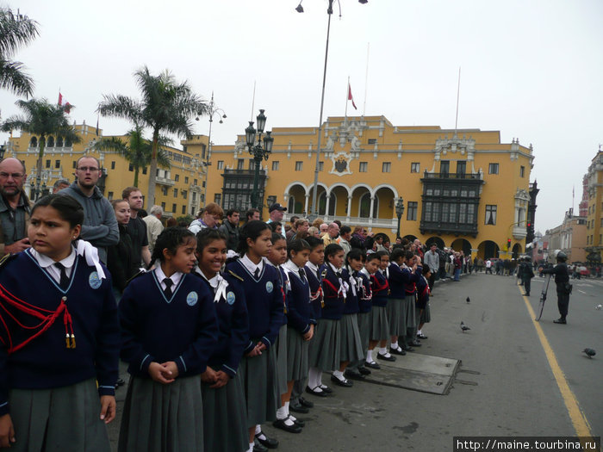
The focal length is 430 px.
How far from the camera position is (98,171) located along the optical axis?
163 inches

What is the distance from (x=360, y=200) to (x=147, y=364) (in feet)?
155

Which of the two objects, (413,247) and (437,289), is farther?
(437,289)

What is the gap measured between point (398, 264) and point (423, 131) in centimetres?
4143

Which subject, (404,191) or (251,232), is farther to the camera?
(404,191)

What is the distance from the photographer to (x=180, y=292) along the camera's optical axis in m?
2.71

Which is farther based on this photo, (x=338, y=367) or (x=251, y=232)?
(x=338, y=367)

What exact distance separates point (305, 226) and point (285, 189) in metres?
42.5

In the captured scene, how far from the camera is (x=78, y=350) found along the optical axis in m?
2.21

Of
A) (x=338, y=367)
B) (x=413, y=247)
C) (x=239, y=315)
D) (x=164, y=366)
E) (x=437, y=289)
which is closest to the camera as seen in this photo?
(x=164, y=366)

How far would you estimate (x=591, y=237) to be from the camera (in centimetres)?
7325

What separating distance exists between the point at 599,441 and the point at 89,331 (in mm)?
4765

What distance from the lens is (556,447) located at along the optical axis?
4043 mm

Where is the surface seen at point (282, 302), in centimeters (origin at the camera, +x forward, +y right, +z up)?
(372, -17, -67)

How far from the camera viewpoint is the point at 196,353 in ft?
8.70

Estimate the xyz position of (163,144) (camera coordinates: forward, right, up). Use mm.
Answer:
(25703, -8339, 4936)

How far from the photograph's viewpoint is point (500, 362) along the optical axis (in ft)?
23.4

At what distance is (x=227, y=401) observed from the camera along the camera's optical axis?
3018 millimetres

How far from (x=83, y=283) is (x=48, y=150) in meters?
68.4

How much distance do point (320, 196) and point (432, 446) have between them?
4697cm

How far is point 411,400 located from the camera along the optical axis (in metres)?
5.07

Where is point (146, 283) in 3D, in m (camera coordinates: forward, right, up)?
(2.70, -0.98, -0.37)

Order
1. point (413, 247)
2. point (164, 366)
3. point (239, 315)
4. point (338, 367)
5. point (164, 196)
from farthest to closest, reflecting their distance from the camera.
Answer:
point (164, 196) > point (413, 247) > point (338, 367) > point (239, 315) > point (164, 366)
